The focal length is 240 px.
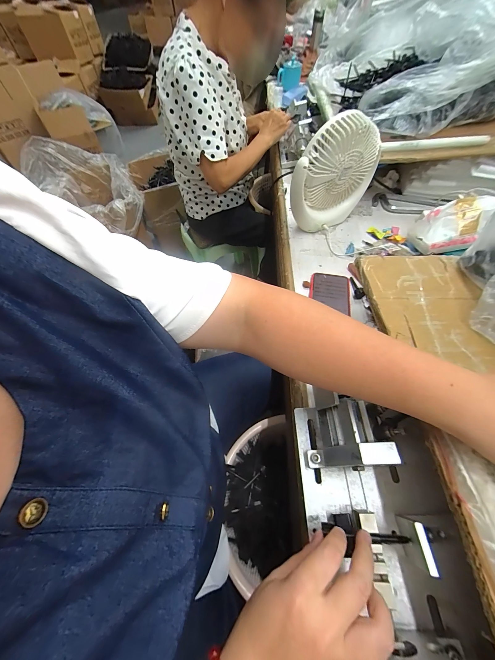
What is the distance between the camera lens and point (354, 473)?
11.62 inches

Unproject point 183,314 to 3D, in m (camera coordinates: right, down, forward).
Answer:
(-0.058, -0.014, 0.220)

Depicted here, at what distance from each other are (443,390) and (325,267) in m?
0.390

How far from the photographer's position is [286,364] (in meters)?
0.250

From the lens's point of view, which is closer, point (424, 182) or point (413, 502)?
point (413, 502)

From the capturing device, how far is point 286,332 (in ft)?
0.774

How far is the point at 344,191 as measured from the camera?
549 millimetres

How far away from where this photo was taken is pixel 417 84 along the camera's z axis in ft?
1.780

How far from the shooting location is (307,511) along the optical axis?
288 mm

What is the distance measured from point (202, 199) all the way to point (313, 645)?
3.257 feet

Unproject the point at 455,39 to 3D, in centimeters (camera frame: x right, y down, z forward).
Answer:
(47.5, -66.2, 54.5)

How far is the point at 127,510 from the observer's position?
0.567 feet

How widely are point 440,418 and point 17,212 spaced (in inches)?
13.05

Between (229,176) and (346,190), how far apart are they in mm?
332

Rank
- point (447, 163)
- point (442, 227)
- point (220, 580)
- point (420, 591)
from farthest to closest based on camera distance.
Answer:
point (447, 163) → point (442, 227) → point (220, 580) → point (420, 591)

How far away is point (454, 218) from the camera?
0.492 metres

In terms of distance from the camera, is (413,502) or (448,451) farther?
(413,502)

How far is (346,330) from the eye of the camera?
0.743 ft

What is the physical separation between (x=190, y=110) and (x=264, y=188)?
516 millimetres

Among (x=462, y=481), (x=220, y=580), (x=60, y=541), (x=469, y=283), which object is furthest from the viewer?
(x=220, y=580)

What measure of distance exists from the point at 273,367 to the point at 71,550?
0.680ft

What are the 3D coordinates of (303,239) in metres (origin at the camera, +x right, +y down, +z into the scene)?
(0.136, -0.221, 0.584)

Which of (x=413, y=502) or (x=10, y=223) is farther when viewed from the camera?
(x=413, y=502)
